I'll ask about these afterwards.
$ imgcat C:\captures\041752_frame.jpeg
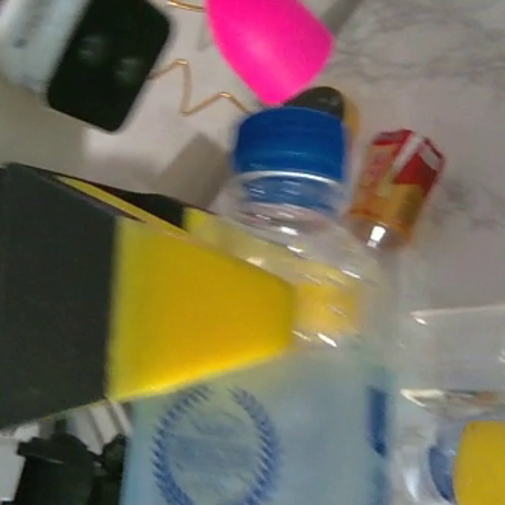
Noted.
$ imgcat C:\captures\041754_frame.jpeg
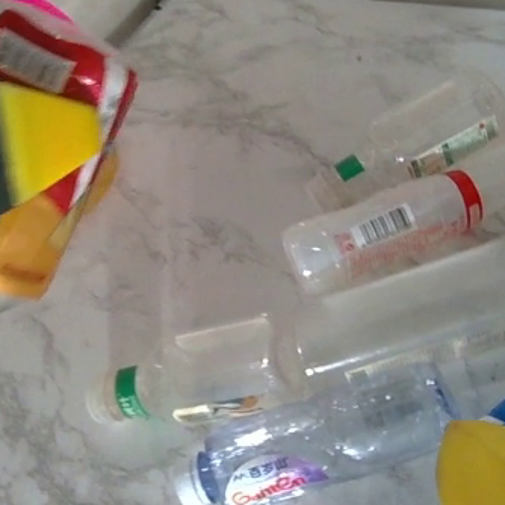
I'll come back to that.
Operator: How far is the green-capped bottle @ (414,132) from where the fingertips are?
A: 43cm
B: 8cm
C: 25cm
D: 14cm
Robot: A
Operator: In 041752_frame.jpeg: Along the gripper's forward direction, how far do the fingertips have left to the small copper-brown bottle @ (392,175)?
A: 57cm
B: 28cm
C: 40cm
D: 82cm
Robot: C
